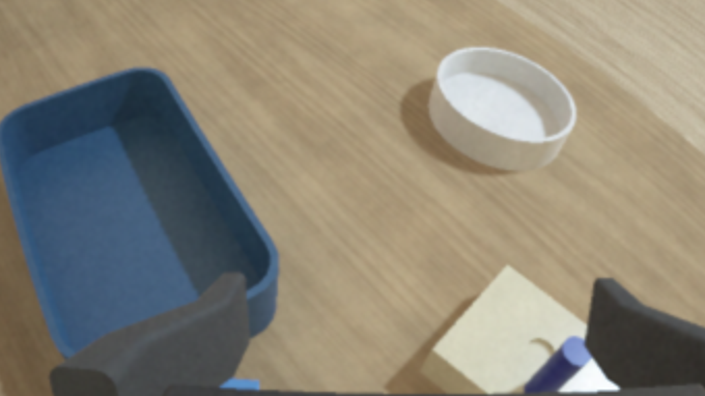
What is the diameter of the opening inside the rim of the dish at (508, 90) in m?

0.126m.

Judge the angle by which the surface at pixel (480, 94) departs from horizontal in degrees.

0 deg.

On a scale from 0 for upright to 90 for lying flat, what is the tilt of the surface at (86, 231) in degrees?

90 deg.

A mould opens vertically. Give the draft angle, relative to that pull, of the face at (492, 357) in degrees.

90 deg.

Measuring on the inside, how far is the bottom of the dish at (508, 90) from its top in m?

0.029m.

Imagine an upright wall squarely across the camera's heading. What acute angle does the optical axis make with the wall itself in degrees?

42 deg.

